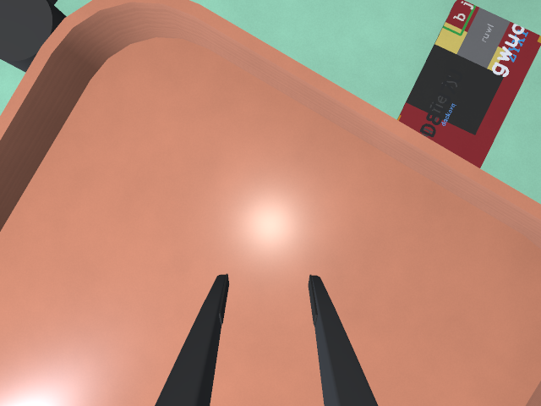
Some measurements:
Operator: Relative to my gripper, is the card @ 470,80 on the left or the right?
Robot: right
Operator: What's the left-right separation from the fingertips to the tray @ 260,195?
Robot: left 0.5 centimeters
Operator: left or right of the gripper, the cap @ 25,29?
Robot: left
Operator: gripper to pixel 435,230: go left or go right?
Robot: right
Operator: The gripper must shift which way to line up with pixel 55,195, left or right?
Robot: left
Operator: Is the fingertip distance to pixel 79,249 shorter than 30 centimeters? (yes/no)
Robot: yes
Operator: How much more forward travel do the fingers need to be level with the card @ 470,80?
Robot: approx. 8.3 centimeters
